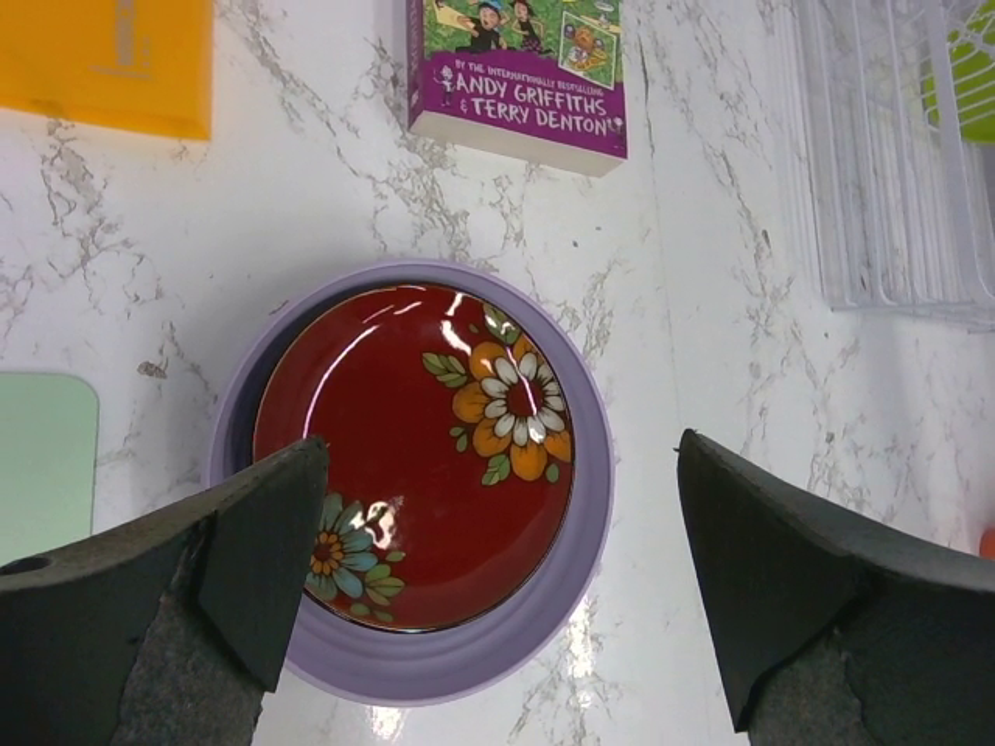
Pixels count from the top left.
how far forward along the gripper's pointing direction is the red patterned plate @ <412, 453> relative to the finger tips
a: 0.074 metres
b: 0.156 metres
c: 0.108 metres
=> a
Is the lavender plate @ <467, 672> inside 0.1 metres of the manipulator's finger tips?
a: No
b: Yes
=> a
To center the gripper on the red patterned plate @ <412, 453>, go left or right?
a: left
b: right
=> a
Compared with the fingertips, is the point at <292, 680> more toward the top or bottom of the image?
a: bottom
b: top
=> a
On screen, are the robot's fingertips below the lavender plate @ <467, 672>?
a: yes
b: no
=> b
